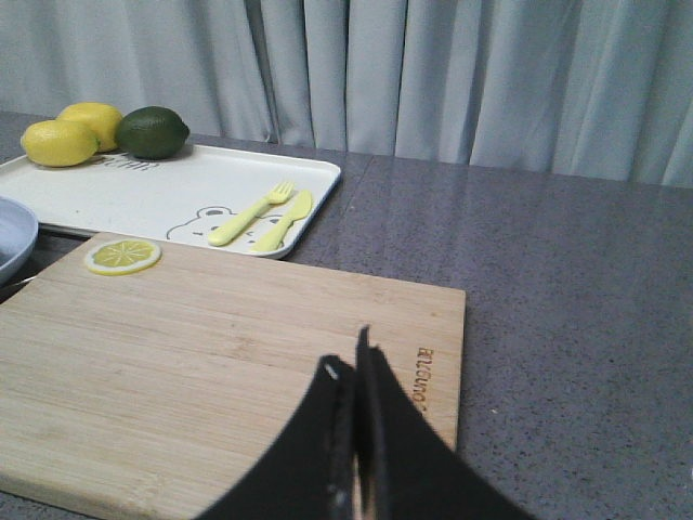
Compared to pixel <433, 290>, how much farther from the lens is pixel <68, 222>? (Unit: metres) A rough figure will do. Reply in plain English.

I'd say 0.10 m.

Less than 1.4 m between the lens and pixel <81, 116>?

yes

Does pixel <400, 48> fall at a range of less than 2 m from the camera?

yes

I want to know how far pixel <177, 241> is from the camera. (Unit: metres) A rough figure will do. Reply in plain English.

It's about 0.51 m away.

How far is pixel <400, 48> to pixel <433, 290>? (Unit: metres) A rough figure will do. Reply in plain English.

Looks like 0.41 m.

